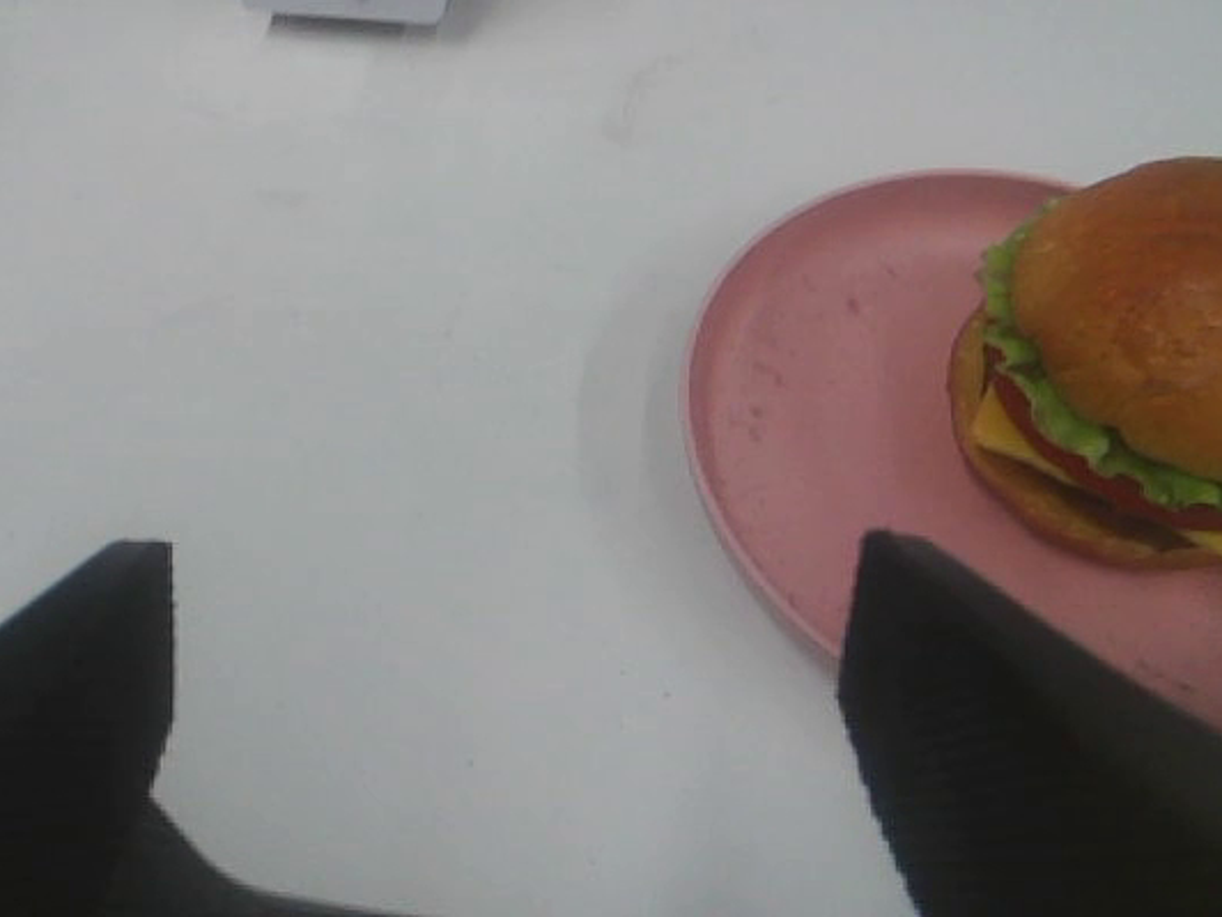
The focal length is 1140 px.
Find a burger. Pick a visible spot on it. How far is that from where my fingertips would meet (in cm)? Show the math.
Where the fingertips would meet: pixel (512, 620), depth ≈ 12.0 cm
Burger: pixel (1099, 355), depth ≈ 30.2 cm
Ahead = object depth − fingertip depth = 30.2 − 12.0 = 18.2 cm
Right of the fingertips ≈ 15.4 cm
Down from the fingertips ≈ -2.3 cm
Straight-line distance = √(ahead² + right² + down²) = √(18.2² + 15.4² + (-2.3)²) = 24.0 cm
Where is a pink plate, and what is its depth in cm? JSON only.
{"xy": [818, 355], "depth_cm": 40.8}
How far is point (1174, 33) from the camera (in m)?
0.509
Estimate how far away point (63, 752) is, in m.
0.092
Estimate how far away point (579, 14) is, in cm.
53.5
